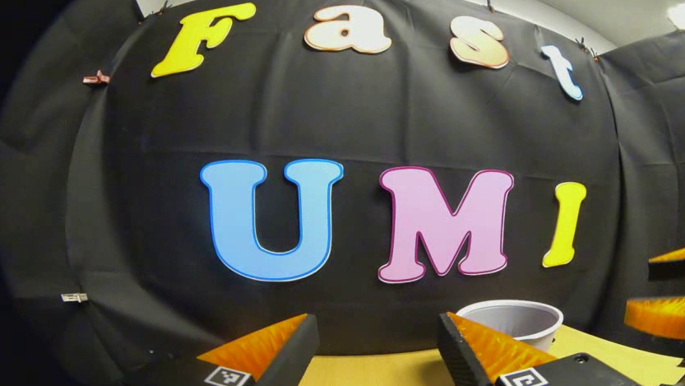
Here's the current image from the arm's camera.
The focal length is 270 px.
Relative to the camera, the white bin at column 512, row 319 sits at a depth of 42.7 centimetres.
The surface at column 410, row 183 appears at a camera distance of 57.6 centimetres.
From the viewpoint of this photo, the surface at column 388, row 303 is 57.6 centimetres away.
The distance between the lens and the surface at column 395, row 377 is 52.8 centimetres.
Between the surface at column 256, row 355 and the surface at column 455, row 64, the greater distance from the camera belongs to the surface at column 455, row 64.
